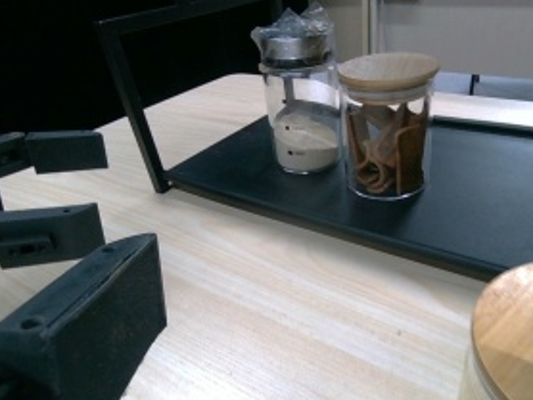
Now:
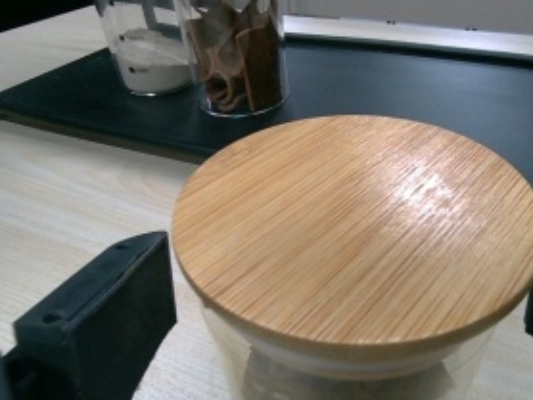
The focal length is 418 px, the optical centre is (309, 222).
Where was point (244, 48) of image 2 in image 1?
[400, 144]
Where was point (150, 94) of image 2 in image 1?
[304, 173]
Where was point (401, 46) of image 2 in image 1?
[528, 130]
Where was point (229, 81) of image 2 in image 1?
[382, 170]
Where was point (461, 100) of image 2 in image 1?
out of view
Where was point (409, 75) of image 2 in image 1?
out of view
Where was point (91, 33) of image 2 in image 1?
[229, 104]
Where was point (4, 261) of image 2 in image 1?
[210, 324]
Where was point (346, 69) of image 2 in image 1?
[476, 153]
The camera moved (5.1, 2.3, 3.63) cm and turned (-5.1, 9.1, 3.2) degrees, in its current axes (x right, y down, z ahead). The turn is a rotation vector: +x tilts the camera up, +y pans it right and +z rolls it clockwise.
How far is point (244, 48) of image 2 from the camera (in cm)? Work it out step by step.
Match in image 1: (400, 144)
Lens distortion: small
With the camera's turn undone = (400, 144) rotated by (5.1, -9.1, -3.2) degrees = (328, 104)
Disparity in x = 328 - 244 = 84 px
Pixels from centre = 328 - 309 = 19 px
Depth = (focal length × move right - pixels from centre × move ahead) / disparity = (418 × 5.1 - 19 × 3.63) / 84 = (2131.8 - 68.97) / 84 = 2062.83 / 84 = 24.6 cm
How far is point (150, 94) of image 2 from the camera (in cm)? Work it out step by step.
Match in image 1: (304, 173)
Lens distortion: small
With the camera's turn undone = (304, 173) rotated by (5.1, -9.1, -3.2) degrees = (232, 136)
Disparity in x = 232 - 150 = 82 px
Pixels from centre = 232 - 309 = -77 px
Depth = (focal length × move right - pixels from centre × move ahead) / disparity = (418 × 5.1 - (-77) × 3.63) / 82 = (2131.8 - (-279.51)) / 82 = 2411.31 / 82 = 29.4 cm
